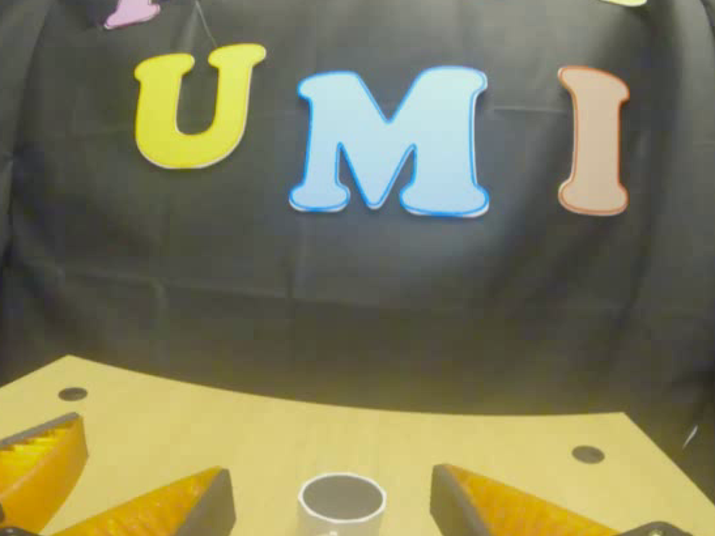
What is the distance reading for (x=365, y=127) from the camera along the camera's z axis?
771mm

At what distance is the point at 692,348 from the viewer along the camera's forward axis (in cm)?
63.2

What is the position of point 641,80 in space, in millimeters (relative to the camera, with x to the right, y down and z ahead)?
(614, -460, 661)

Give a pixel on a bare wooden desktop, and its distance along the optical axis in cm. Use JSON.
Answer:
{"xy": [207, 437], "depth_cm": 52.5}

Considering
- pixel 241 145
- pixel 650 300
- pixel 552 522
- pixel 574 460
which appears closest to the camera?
pixel 552 522

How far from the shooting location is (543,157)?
0.696 m

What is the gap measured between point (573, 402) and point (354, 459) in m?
0.465

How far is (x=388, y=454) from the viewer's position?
1.725 ft

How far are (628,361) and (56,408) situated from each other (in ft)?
3.359

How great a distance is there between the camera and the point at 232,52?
827 millimetres

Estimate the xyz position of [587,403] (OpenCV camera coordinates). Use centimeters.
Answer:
(45.6, 29.7, 69.7)

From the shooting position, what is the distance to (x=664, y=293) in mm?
654

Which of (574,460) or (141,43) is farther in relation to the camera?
(141,43)

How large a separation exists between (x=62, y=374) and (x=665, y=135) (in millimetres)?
1318

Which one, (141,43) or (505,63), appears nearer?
(505,63)

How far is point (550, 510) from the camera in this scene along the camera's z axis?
95 mm

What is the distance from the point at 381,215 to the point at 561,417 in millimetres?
522

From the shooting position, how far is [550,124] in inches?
27.39
